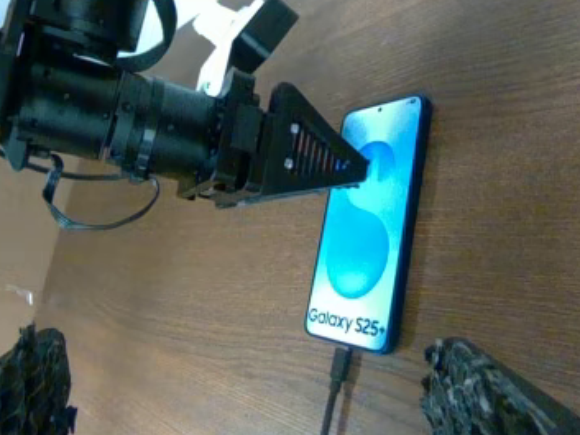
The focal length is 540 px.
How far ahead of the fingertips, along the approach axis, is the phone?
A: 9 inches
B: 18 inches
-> A
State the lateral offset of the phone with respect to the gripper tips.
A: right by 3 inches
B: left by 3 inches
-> A
